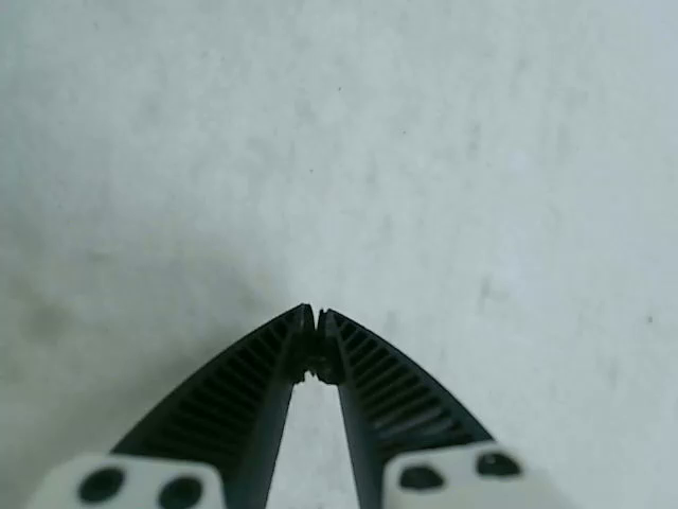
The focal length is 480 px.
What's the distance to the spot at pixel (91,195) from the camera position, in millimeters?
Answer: 129 millimeters
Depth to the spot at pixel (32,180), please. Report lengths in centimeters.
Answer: 12.5 centimeters
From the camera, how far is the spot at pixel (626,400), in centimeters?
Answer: 19.5 centimeters
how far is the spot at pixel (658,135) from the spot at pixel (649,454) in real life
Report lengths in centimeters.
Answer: 13.6 centimeters
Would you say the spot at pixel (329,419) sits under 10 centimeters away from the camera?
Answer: no
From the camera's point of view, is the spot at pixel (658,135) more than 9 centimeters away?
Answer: yes
